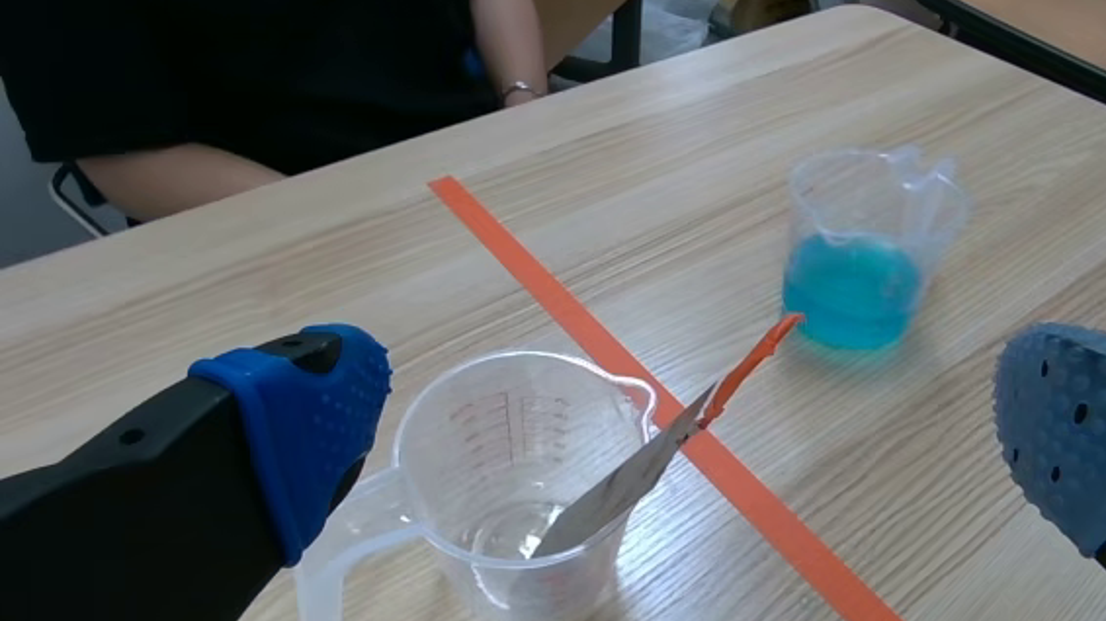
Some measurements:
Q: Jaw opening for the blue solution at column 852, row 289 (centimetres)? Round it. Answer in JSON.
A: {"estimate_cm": 7}
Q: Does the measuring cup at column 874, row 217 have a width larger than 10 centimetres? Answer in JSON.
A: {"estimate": false}
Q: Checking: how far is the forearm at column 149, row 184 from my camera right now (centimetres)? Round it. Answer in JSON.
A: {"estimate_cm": 62}
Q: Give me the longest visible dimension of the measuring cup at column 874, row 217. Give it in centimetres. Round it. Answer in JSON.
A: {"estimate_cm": 11}
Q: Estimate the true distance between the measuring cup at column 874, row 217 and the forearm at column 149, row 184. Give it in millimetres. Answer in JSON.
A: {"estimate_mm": 568}
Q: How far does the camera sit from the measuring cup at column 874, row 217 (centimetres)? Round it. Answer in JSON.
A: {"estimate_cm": 46}
